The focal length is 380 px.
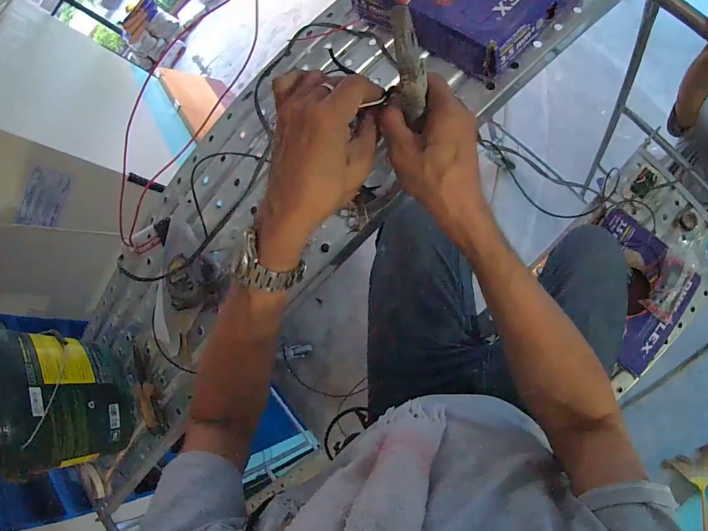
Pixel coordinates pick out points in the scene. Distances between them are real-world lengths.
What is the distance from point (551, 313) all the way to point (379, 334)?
0.33m

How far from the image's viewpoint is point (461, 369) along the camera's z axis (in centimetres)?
52.2

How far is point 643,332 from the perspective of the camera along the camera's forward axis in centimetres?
58.1

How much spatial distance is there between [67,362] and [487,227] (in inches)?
28.60

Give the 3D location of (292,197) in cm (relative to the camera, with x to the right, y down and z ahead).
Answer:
(-4.8, -5.2, 28.7)

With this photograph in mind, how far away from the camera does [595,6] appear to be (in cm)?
39.2

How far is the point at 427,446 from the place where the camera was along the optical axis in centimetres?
31.6

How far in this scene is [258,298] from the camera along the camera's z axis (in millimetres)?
316

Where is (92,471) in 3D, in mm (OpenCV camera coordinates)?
(-707, 537, 706)

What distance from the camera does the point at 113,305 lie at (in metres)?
0.71

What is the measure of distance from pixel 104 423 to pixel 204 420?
433 mm

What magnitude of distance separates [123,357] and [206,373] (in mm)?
476

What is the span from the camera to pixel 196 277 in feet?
1.80

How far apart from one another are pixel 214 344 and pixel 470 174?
278 mm

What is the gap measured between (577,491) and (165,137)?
247.7 cm

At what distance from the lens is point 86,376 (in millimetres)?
569

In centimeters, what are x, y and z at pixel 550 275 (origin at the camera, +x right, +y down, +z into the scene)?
(32.3, 1.8, 56.7)

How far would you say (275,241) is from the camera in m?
0.30

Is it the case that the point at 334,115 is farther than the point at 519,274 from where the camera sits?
No
